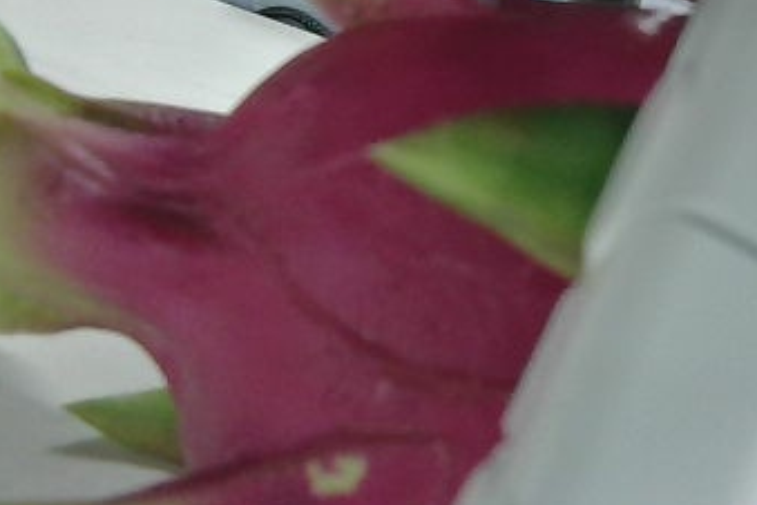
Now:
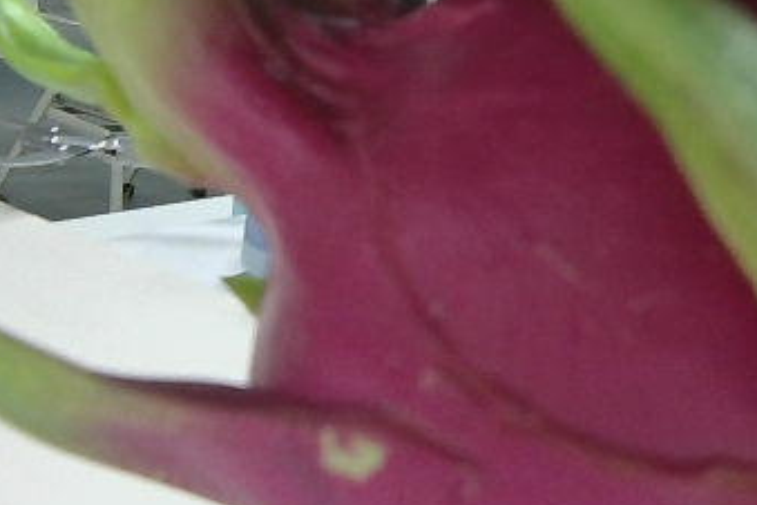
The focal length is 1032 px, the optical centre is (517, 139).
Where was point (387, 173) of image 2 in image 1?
moved
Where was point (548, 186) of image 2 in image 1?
moved
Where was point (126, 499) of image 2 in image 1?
hidden
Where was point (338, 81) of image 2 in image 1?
moved
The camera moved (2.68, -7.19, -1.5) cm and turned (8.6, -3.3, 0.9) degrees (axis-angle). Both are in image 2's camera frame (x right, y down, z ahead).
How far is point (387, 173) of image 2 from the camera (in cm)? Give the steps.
In image 1: it moved, so can't triangulate
Estimated depth ≈ 9.4 cm
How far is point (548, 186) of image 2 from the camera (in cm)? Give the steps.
In image 1: it moved, so can't triangulate
Estimated depth ≈ 8.9 cm
